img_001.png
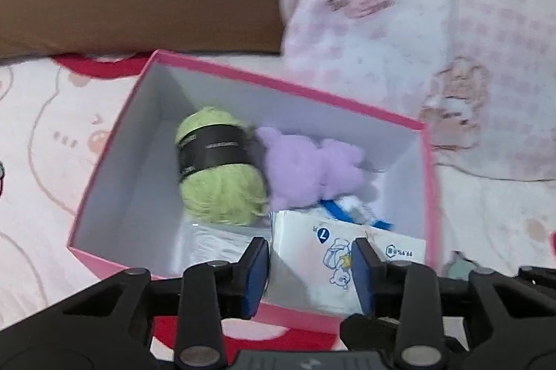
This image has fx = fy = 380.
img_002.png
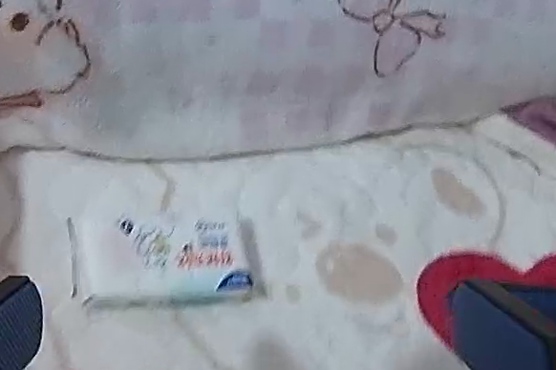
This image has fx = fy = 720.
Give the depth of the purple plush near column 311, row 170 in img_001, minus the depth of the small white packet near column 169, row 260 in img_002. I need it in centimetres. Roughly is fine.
5 cm
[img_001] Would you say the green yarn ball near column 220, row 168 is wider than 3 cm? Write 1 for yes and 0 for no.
1
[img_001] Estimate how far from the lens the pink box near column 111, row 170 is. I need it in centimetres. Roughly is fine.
Approximately 29 cm
